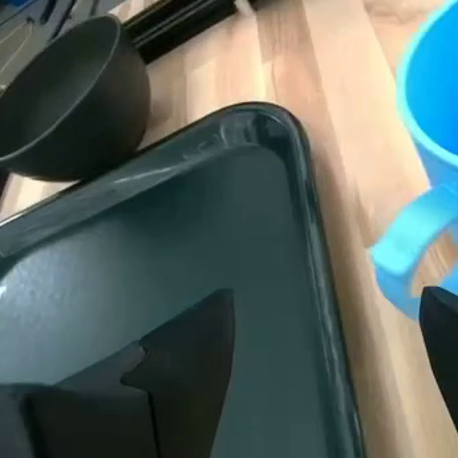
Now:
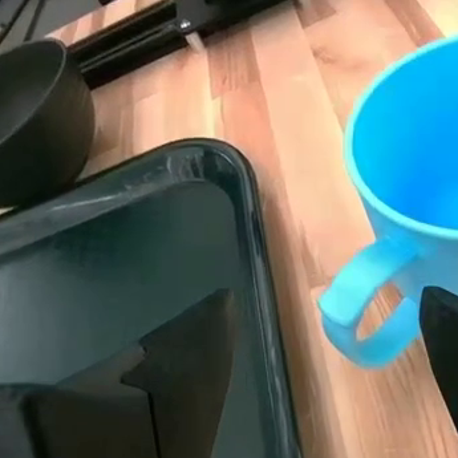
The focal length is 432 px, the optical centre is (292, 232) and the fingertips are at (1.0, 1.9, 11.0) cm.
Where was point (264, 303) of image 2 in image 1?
[320, 270]
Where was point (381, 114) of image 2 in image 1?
[435, 56]
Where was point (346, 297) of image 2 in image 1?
[401, 246]
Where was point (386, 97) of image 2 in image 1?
[440, 38]
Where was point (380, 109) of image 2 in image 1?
[433, 51]
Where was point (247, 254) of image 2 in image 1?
[301, 220]
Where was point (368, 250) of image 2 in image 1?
[423, 197]
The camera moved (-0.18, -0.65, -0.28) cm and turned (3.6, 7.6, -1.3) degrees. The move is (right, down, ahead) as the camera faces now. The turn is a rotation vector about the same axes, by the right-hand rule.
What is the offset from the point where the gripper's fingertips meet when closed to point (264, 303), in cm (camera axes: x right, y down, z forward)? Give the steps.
Match in image 1: (320, 270)
Lens distortion: small
Without the rotation = (320, 270) rotated by (-3.6, -7.6, 1.3) degrees = (261, 298)
Parallax in y = 298 - 303 = -5 px, too small to triangulate
Depth ≈ 20.3 cm
Right of the camera = (x - centre x) · depth / focal length = (264 - 292) · 20.3 / 432 = -1.3 cm
Down from the camera = (y - centre y) · depth / focal length = (303 - 232) · 20.3 / 432 = 3.3 cm
Offset = (right, down, depth) - fingertips = (-1.3, 3.3, 20.3) - (1.0, 1.9, 11.0) = (-2.3, 1.4, 9.3) cm
If I closed now, would that point be between the fingertips? no
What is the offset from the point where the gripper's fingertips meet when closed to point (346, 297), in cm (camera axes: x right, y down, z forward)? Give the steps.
Match in image 1: (401, 246)
Lens distortion: small
Without the rotation = (401, 246) rotated by (-3.6, -7.6, 1.3) degrees = (341, 274)
Parallax in y = 274 - 297 = -23 px
Pixels from centre = 274 - 232 = 42 px
Depth = (focal length · move down - pixels from centre · move ahead) / parallax = (432 · (-0.65) - 42 · (-0.28)) / (-23) = (-280.8 - (-11.76)) / (-23) = -269.04 / (-23) = 11.7 cm
Right of the camera = (x - centre x) · depth / focal length = (346 - 292) · 11.7 / 432 = 1.5 cm
Down from the camera = (y - centre y) · depth / focal length = (297 - 232) · 11.7 / 432 = 1.8 cm
Offset = (right, down, depth) - fingertips = (1.5, 1.8, 11.7) - (1.0, 1.9, 11.0) = (0.5, -0.1, 0.7) cm
If I closed now, would that point be between the fingertips? maybe
